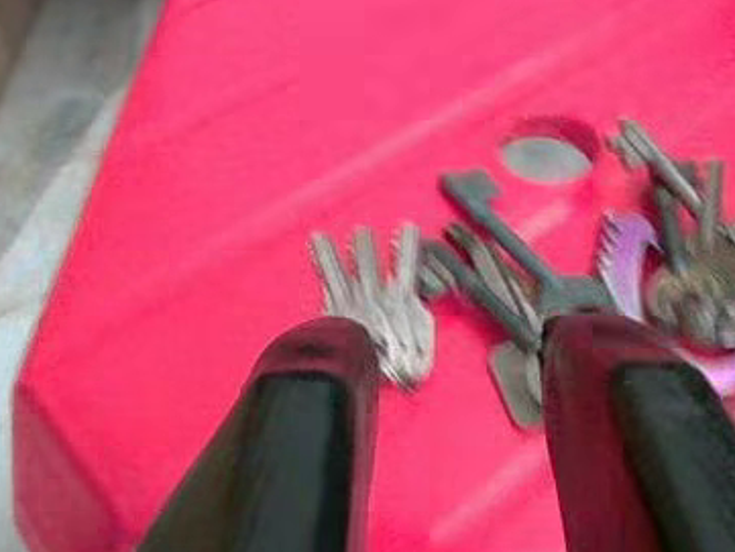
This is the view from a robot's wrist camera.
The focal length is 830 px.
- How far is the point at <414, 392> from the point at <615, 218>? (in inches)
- 3.1 inches
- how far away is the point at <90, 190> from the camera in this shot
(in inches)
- 9.6 inches
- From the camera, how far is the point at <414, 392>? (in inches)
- 7.9 inches
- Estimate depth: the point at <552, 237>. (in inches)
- 9.0 inches
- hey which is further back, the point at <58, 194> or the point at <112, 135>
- the point at <58, 194>
